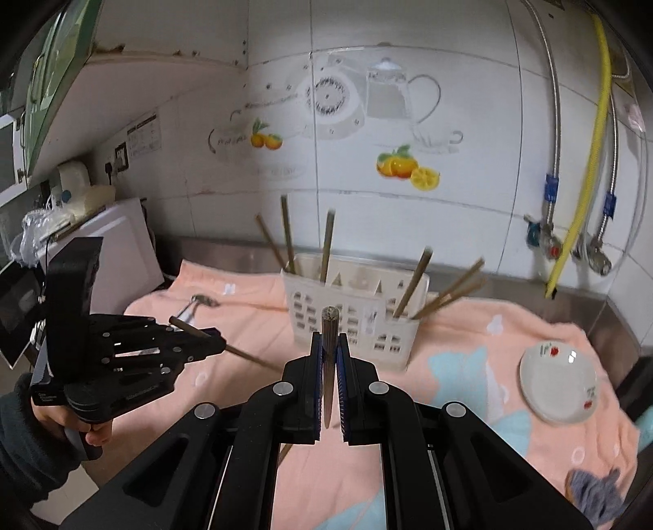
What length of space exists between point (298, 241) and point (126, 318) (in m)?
0.341

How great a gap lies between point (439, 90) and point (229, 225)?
0.475m

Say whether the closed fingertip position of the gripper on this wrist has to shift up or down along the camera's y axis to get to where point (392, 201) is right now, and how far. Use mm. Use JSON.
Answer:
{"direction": "up", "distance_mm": 158}

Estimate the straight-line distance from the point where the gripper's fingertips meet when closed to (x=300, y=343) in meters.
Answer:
0.291

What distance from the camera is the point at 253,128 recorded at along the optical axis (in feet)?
1.244

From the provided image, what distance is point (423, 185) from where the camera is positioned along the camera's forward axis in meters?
0.348

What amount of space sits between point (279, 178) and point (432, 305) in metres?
0.328

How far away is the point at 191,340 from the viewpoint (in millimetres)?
187

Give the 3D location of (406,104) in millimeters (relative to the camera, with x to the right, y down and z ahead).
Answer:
(118, -252, 290)

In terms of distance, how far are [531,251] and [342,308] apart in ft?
1.133

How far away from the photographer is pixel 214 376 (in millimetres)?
348

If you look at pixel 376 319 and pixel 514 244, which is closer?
pixel 376 319

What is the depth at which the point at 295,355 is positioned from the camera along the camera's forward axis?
0.392 meters

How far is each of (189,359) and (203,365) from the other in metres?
0.229

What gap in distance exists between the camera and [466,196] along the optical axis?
33.1 centimetres

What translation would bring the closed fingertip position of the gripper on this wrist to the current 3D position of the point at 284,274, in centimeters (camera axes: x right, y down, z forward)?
(-5.7, -4.1, 20.9)

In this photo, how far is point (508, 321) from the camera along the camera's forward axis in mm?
363

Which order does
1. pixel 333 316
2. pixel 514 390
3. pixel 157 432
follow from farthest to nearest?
pixel 514 390
pixel 157 432
pixel 333 316

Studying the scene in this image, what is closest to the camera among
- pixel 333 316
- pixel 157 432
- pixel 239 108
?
pixel 333 316

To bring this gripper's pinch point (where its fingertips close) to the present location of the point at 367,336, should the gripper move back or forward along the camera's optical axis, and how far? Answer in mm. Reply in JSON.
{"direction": "forward", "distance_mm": 201}

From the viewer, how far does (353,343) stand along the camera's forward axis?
0.348m

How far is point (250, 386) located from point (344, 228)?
30.1 centimetres

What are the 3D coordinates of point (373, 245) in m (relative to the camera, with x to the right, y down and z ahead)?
(0.083, -0.055, 0.428)

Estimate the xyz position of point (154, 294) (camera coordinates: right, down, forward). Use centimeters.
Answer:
(-38.7, 3.8, 47.5)

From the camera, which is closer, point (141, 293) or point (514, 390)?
point (514, 390)

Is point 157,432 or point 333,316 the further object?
point 157,432

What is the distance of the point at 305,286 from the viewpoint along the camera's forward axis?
32.8 cm
